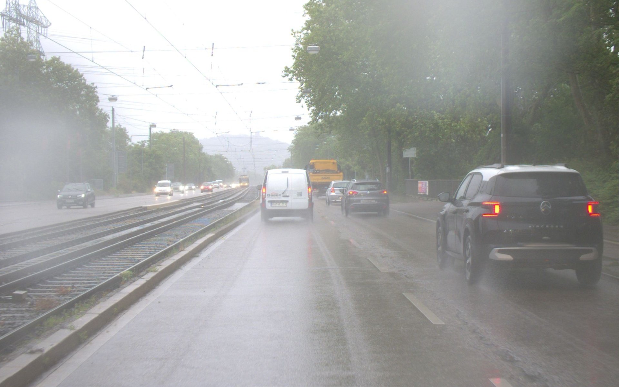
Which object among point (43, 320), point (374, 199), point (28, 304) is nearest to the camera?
point (43, 320)

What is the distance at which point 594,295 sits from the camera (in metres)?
13.7

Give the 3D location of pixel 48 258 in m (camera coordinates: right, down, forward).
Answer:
(-5.93, 1.56, 25.31)

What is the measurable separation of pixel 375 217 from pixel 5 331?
29816 millimetres

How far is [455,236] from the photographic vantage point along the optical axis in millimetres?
16834

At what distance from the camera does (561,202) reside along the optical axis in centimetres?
1372

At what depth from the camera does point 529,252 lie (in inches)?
540

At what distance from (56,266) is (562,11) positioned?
21.7 m

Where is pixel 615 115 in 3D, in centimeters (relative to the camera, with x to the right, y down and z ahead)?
(894, -213, 3206)

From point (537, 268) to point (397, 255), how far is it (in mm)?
7379

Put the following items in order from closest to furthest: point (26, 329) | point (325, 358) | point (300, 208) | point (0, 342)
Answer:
1. point (325, 358)
2. point (0, 342)
3. point (26, 329)
4. point (300, 208)

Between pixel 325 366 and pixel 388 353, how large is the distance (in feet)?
3.01

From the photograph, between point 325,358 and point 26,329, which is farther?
point 26,329

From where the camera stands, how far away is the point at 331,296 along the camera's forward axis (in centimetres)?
1375

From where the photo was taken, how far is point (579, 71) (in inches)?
1315

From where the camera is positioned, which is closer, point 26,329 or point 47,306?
point 26,329

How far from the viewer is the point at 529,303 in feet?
44.7

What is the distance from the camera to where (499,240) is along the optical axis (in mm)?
13651

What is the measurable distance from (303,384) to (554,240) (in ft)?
20.6

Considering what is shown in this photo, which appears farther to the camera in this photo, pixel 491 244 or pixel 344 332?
pixel 491 244

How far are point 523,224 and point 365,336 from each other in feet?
12.5

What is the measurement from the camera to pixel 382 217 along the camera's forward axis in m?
42.1

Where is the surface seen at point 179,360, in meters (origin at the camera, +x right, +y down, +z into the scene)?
(-1.06, 1.40, 9.13)
